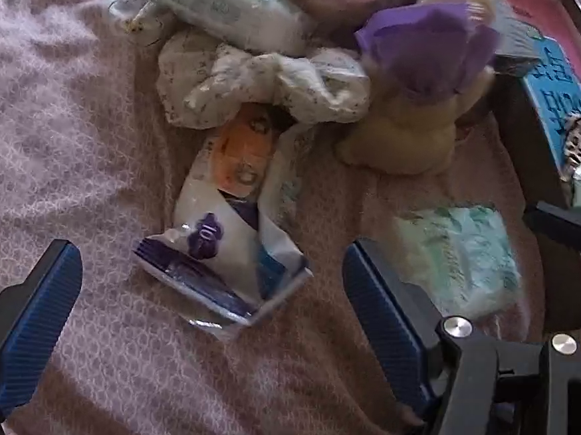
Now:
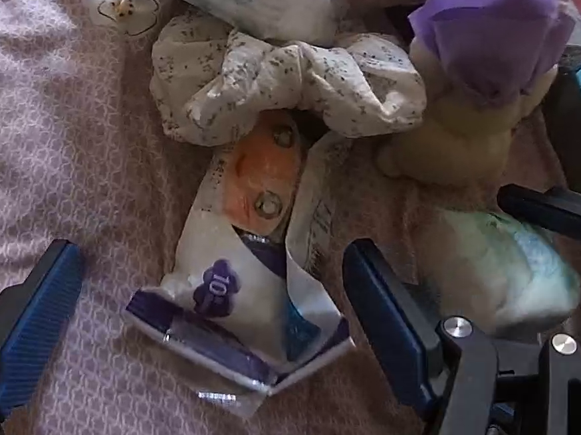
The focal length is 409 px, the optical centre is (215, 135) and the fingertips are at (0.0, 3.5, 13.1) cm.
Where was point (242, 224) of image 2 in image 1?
[226, 189]
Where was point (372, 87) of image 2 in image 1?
[327, 86]
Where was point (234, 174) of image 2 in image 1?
[220, 152]
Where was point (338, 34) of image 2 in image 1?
[306, 48]
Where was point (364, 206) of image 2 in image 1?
[327, 187]
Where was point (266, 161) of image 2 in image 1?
[245, 143]
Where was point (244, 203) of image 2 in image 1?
[228, 174]
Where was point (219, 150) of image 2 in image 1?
[209, 133]
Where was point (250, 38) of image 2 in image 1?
[234, 48]
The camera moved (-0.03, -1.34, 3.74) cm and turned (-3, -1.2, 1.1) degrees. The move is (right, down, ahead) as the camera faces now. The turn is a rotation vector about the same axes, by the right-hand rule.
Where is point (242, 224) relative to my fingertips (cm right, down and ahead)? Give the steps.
Match in image 1: (226, 189)
Lens distortion: small
Corrected for the turn = (226, 189) rotated by (3, 1.2, -1.1) degrees = (235, 167)
Shift in y = 167 − 224 = -57 px
Pixels from centre = 167 − 135 = 32 px
Depth = (focal length × move down − pixels from centre × move ahead) ÷ shift = (409 × (-1.34) − 32 × 3.74) ÷ (-57) = (-548.06 − 119.68) ÷ (-57) = -667.74 ÷ (-57) = 11.7 cm
Right of the camera = (x − centre x) × depth ÷ focal length = (242 − 215) × 11.7 ÷ 409 = 0.8 cm
Down from the camera = (y − centre y) × depth ÷ focal length = (224 − 135) × 11.7 ÷ 409 = 2.5 cm
Offset = (right, down, depth) − fingertips = (0.8, 2.5, 11.7) − (0.0, 3.5, 13.1) = (0.8, -1.0, -1.4) cm
Between the fingers? maybe
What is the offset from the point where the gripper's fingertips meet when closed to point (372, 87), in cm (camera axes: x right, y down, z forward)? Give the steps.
Match in image 1: (327, 86)
Lens distortion: too large to triangulate
Depth by eye ≈ 11.5 cm
Right of the camera ≈ 4.7 cm
Down from the camera ≈ -1.4 cm
Offset = (right, down, depth) − fingertips = (4.7, -1.4, 11.5) − (0.0, 3.5, 13.1) = (4.7, -4.9, -1.6) cm
Between the fingers? no
